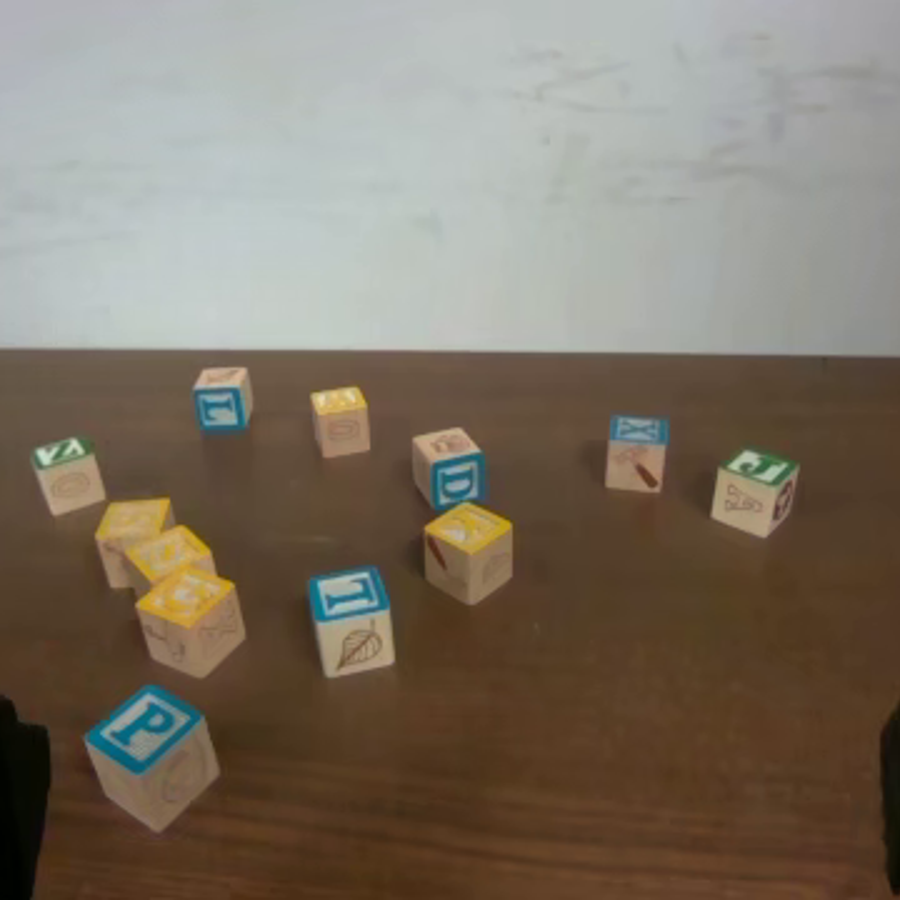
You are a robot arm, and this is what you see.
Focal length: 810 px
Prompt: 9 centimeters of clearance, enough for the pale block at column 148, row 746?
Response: yep

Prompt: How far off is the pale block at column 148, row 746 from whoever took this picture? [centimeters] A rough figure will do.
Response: 27 centimeters

